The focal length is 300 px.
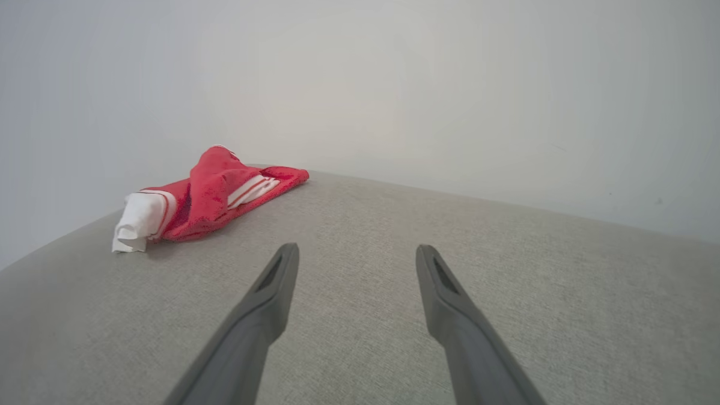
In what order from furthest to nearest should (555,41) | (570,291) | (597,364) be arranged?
(555,41)
(570,291)
(597,364)

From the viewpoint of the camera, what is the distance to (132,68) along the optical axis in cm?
78.6

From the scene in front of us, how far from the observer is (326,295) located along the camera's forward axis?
0.810 ft

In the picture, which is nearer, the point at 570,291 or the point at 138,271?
the point at 570,291

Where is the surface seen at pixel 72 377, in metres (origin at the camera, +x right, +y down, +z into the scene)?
(-0.223, 0.136, 0.214)

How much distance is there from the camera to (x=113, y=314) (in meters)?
0.26

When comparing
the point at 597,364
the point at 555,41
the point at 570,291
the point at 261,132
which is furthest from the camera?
the point at 261,132

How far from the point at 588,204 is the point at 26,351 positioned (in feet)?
2.44

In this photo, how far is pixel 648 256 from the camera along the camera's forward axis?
257 mm

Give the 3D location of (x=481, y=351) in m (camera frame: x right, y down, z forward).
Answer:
(0.028, 0.034, 0.068)

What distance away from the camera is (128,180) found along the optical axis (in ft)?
3.04

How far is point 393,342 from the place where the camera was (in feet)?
0.67

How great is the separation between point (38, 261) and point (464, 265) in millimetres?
529

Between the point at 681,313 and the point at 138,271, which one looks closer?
the point at 681,313

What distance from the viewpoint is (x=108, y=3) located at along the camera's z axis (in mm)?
667

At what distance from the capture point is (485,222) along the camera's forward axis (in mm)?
323

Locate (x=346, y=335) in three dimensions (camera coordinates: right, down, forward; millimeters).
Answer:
(-10, 95, 212)

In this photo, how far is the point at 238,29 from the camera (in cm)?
66.8

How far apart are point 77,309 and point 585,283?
456 millimetres

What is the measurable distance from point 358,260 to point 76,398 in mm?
236

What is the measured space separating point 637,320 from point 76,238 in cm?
63.7

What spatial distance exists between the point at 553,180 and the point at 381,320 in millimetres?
448
